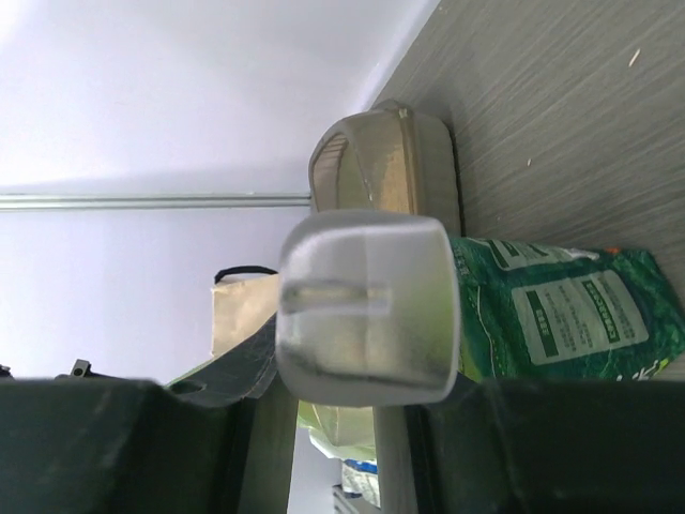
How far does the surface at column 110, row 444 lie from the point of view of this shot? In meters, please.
0.032
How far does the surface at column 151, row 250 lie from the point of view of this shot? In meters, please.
1.006
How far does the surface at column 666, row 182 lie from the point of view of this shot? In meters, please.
0.255
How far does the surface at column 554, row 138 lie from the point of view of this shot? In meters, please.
0.333
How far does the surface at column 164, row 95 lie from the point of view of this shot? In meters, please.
0.658
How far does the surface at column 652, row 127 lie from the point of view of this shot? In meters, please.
0.260
